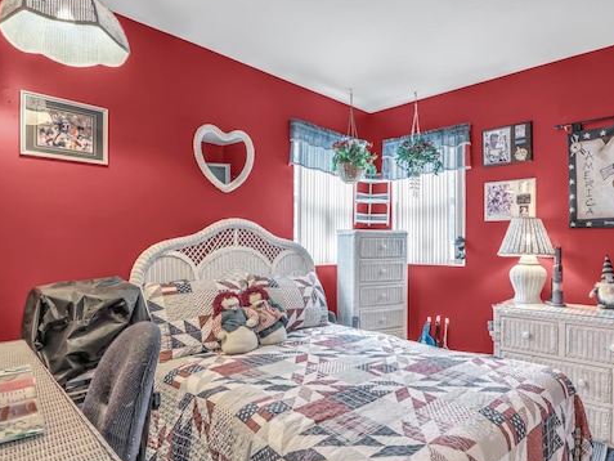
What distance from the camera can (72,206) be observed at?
8.00 feet

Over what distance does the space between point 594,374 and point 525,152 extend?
5.65 feet

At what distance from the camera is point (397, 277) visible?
11.9 feet

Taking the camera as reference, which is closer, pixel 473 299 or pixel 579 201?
pixel 579 201

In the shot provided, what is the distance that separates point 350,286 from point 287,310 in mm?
906

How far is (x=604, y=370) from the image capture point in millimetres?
2321

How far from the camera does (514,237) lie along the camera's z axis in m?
2.86

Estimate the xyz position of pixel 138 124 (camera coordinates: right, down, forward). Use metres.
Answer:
(-1.08, -0.69, 2.69)

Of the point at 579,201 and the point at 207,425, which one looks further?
the point at 579,201

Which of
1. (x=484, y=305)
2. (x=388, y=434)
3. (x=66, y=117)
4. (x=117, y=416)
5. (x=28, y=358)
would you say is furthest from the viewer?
(x=484, y=305)

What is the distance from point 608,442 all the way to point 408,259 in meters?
2.12

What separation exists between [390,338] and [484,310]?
1.30 metres

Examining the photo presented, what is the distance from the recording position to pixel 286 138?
138 inches

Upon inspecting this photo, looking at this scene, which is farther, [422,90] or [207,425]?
[422,90]

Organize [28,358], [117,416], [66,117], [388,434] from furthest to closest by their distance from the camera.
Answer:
[66,117], [28,358], [388,434], [117,416]

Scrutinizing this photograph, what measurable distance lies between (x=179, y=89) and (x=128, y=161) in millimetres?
643

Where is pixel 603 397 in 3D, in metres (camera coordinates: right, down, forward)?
(1.87, 1.05, 2.32)

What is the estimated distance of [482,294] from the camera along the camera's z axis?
3.35 meters

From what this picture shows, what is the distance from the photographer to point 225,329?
2.32m

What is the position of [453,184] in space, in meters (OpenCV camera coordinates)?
(1.39, -0.43, 3.63)

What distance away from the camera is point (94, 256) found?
2.51m

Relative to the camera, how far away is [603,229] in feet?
8.87

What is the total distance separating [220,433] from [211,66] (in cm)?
252
